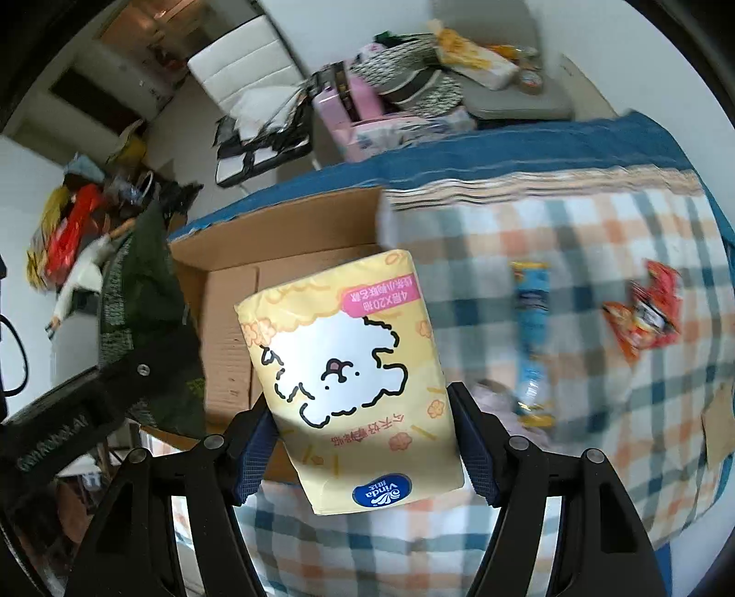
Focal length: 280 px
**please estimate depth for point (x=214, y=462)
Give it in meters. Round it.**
Around 0.06m.

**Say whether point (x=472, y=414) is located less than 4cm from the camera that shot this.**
nope

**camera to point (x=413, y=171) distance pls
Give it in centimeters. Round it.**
About 30cm from the camera.

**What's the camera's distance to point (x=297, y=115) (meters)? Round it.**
Its depth is about 0.77m.

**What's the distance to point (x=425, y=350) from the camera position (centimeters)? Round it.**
Around 8cm.

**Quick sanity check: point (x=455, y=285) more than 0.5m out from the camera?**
nope

